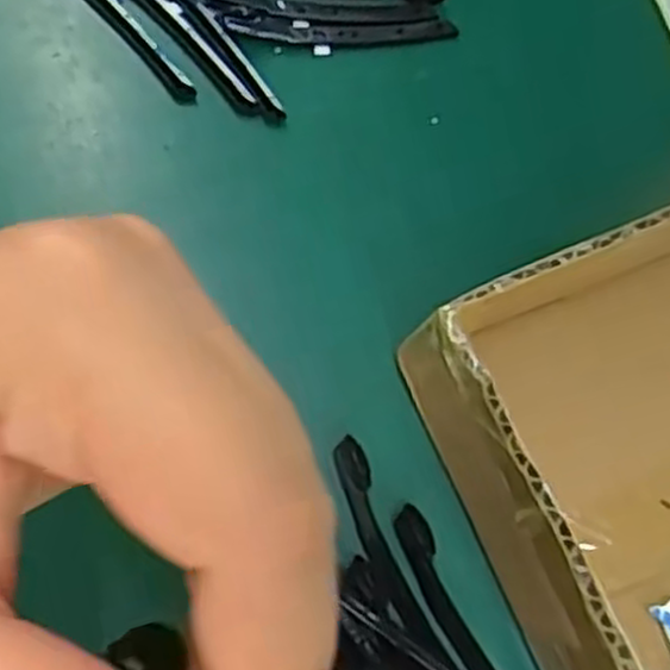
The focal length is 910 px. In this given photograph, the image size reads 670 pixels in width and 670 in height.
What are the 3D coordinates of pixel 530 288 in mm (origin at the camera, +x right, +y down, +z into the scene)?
(54, -13, 261)

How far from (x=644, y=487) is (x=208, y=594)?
180 mm

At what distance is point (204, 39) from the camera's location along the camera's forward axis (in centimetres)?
27.1

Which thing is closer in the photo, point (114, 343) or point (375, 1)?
point (114, 343)

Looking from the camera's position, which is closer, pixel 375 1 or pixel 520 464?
pixel 520 464

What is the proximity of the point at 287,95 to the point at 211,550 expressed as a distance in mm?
196

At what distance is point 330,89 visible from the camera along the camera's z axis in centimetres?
27.7

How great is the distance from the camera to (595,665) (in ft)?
0.66

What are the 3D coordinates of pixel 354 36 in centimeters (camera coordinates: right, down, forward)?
(0.6, -9.3, 28.0)

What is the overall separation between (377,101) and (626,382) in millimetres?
109

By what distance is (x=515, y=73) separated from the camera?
0.29m

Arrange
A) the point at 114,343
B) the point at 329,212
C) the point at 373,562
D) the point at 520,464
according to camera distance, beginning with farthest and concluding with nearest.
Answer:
the point at 329,212
the point at 373,562
the point at 520,464
the point at 114,343

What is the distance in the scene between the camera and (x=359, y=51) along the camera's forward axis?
0.28 metres

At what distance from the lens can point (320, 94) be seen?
27.6cm

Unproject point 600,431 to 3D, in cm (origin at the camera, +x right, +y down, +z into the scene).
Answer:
(7.2, 2.6, 25.8)

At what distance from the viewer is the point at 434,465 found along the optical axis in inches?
10.04

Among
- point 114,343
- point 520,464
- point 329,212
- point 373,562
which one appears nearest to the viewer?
point 114,343

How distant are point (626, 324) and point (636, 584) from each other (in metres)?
0.07

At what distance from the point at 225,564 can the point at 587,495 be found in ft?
0.55

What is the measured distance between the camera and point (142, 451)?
0.10 m

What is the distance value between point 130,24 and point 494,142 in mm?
116

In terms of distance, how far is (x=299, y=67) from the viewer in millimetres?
276
